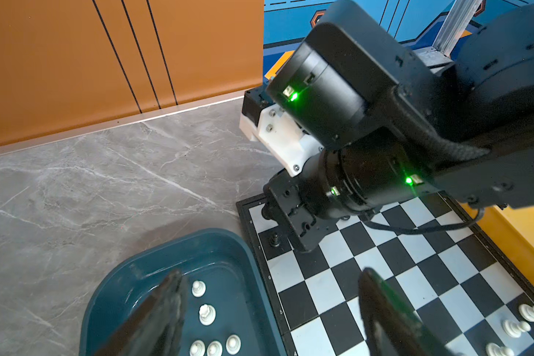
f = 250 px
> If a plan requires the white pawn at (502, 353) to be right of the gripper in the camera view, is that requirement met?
yes
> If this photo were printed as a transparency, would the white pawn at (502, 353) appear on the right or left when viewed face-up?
right
